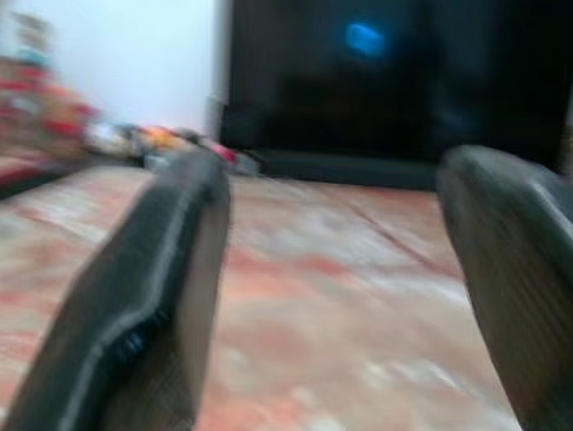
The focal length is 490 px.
closer one (the surface at (207, 219), the surface at (329, 401)) = surface at (207, 219)
the surface at (402, 331) range from camera (mm) = 402
viewer distance to the surface at (430, 300) (mm) = 458
far object the surface at (531, 404) vs the surface at (276, 292) = surface at (276, 292)
camera range to the surface at (295, 364) (mm) = 349
est. distance the surface at (295, 364) to the surface at (329, 401) (mm) = 42
